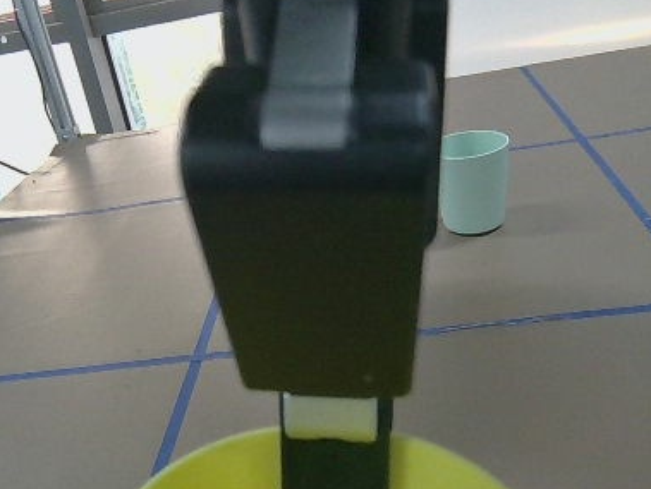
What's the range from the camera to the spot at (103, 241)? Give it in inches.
36.6 in
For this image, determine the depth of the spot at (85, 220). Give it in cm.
100.9 cm
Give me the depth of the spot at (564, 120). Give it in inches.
41.4 in
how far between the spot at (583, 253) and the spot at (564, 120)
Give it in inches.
15.0 in
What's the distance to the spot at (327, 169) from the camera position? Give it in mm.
98 mm
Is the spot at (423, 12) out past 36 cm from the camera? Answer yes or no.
no
